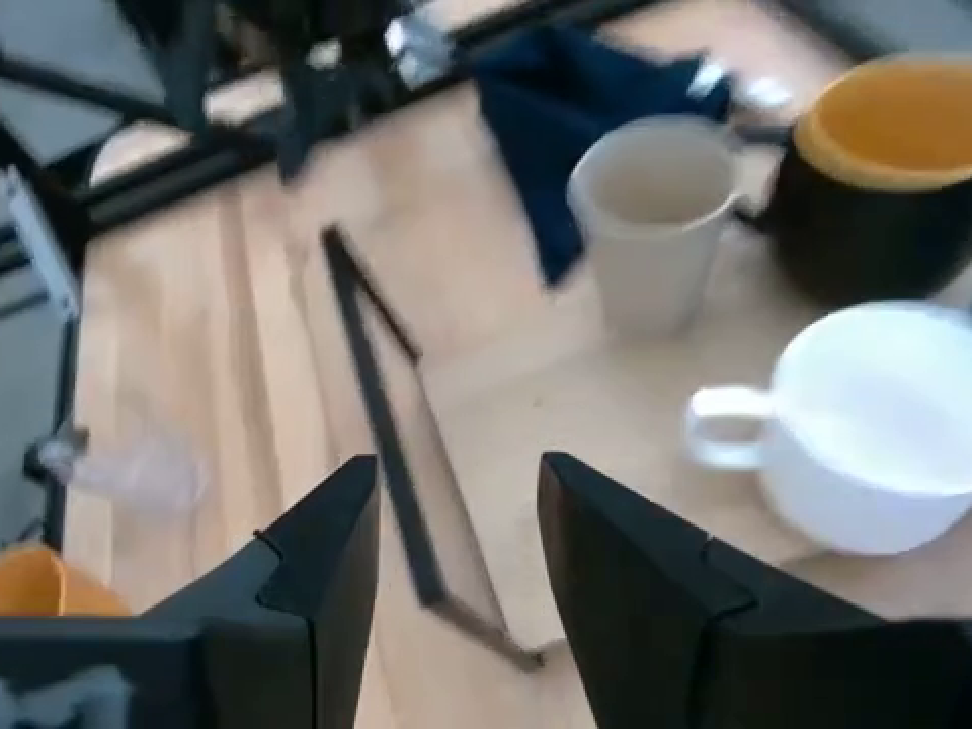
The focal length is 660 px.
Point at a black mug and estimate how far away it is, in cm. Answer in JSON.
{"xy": [906, 142], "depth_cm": 33.2}
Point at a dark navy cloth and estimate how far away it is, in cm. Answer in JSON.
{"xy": [563, 88], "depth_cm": 55.1}
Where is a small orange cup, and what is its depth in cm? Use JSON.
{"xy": [29, 586], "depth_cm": 39.2}
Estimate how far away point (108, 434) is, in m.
0.552
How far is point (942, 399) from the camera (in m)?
0.252
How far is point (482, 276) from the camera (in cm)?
52.6
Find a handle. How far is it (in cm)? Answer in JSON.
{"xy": [730, 401], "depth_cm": 29.0}
